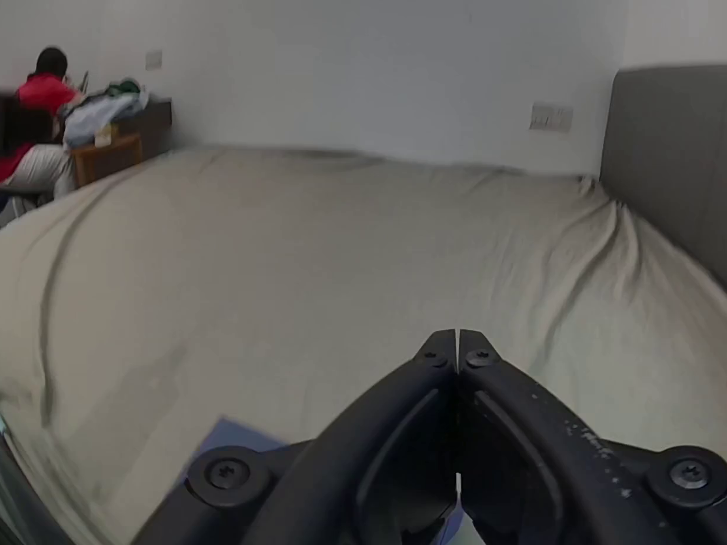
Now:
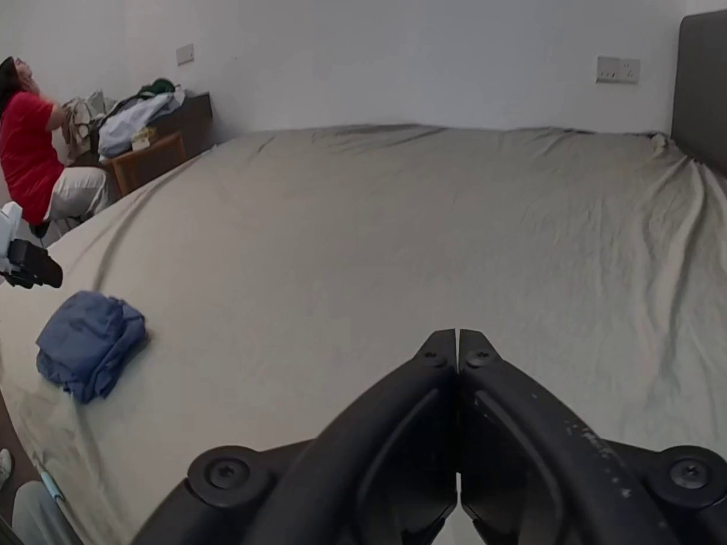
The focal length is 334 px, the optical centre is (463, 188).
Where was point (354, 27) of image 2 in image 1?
[312, 55]
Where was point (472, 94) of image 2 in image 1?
[413, 130]
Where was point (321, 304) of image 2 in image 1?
[248, 297]
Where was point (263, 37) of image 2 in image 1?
[228, 53]
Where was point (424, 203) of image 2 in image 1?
[350, 223]
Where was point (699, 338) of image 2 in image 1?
[574, 352]
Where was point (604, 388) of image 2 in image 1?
hidden
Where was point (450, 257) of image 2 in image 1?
[362, 270]
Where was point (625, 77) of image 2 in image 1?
[557, 124]
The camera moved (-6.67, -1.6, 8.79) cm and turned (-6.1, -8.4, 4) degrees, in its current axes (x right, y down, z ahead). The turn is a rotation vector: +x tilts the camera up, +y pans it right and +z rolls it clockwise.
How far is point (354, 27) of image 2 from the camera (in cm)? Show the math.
In image 1: (312, 55)
Lens distortion: too large to triangulate
Depth ≈ 123.7 cm
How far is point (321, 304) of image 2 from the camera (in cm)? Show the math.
In image 1: (248, 297)
Lens distortion: too large to triangulate
Depth ≈ 42.5 cm
